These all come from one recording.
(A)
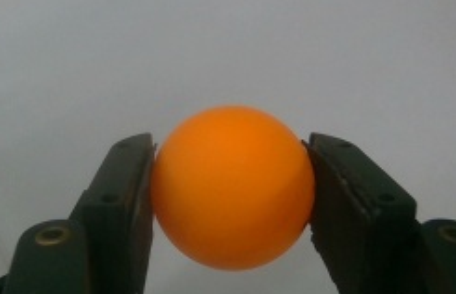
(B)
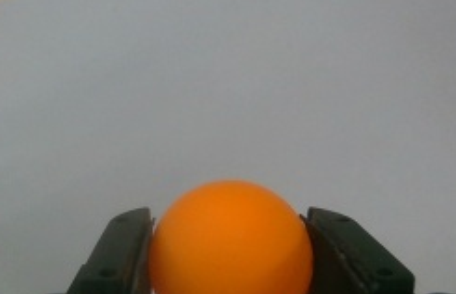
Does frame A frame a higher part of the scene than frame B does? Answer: No
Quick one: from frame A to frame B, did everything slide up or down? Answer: Down
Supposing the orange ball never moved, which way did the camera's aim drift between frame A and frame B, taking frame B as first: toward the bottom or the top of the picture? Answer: The bottom
